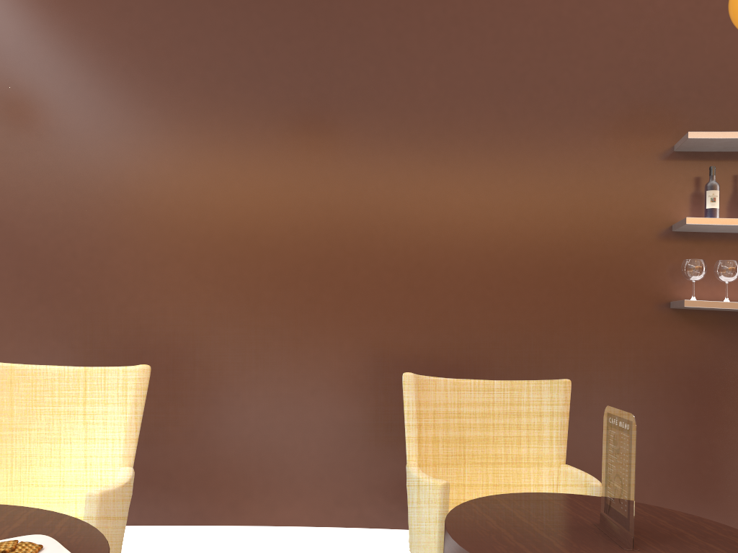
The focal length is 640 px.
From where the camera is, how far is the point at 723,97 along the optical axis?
11.5ft

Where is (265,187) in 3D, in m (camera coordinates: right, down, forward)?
(-0.56, -0.49, 3.49)

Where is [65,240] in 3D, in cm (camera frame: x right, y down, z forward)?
(-155, -18, 328)

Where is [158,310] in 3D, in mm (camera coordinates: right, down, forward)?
(-1102, 180, 3354)

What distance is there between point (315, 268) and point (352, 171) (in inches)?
22.9

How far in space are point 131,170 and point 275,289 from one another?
0.98 m

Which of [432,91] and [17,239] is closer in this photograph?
[17,239]

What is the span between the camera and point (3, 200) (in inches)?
127

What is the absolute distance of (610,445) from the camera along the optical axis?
5.79 ft

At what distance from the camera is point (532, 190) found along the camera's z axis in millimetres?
3586

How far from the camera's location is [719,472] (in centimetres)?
336

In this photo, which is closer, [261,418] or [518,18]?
[261,418]

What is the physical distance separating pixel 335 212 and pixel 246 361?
94 centimetres

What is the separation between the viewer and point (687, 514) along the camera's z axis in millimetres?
1954

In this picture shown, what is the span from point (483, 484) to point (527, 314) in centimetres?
113

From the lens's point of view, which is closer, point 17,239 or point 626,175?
point 17,239

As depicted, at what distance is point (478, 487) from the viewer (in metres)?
2.71

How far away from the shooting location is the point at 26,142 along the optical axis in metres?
3.26

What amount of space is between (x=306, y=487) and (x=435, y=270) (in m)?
1.37

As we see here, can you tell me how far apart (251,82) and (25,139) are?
1.19 m

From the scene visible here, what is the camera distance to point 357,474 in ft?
11.3
